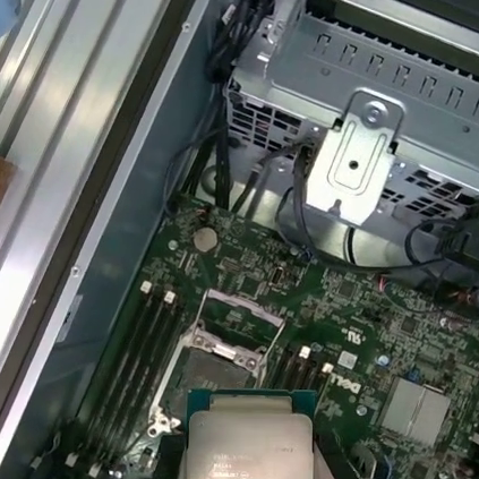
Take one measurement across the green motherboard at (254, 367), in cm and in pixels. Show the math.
Real span ~ 30.2 cm
Opposite edges: (121, 313), (466, 454)
Span in pixels = sqrt((466 - 121)**2 + (454 - 313)**2) = 373 px
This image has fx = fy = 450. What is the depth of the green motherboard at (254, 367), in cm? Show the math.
Depth = focal length * real span / span in pixels = 450 * 30.2 / 373 = 36.4 cm
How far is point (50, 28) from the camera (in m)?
0.413
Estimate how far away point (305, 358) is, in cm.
35.4
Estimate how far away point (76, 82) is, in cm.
41.0
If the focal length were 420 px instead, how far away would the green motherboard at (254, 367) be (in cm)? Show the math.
Depth = focal length * real span / span in pixels = 420 * 30.2 / 373 = 34.0 cm
